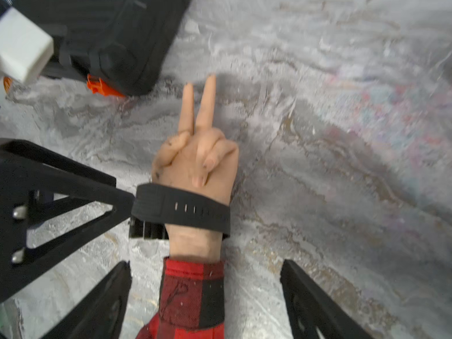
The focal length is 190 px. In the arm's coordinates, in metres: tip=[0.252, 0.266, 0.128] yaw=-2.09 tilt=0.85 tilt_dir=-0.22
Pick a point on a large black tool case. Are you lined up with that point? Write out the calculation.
Large black tool case: at (112, 31)
Spot straight below the gripper: (245, 252)
Gap right in the picture ≈ -0.144 m
Gap up in the picture ≈ 0.250 m
Picture right, in the arm's axes = (cos(yaw), sin(yaw)) = (cos(-2.09), sin(-2.09)) = (-0.496, -0.868)
Picture up, in the arm's axes = (-sin(yaw), cos(yaw)) = (0.868, -0.496)
Move = gap right * picture right + gap up * picture up = -0.144 * (-0.496, -0.868) + 0.250 * (0.868, -0.496) = (0.288, 0.001) m
Target = tip + move = (0.252, 0.266) + (0.288, 0.001) = (0.540, 0.267) m
Distance to move = sqrt(0.288^2 + 0.001^2) = 0.288 m
Lined up (within 0.02 m)? 0.288 >= 0.02, so no
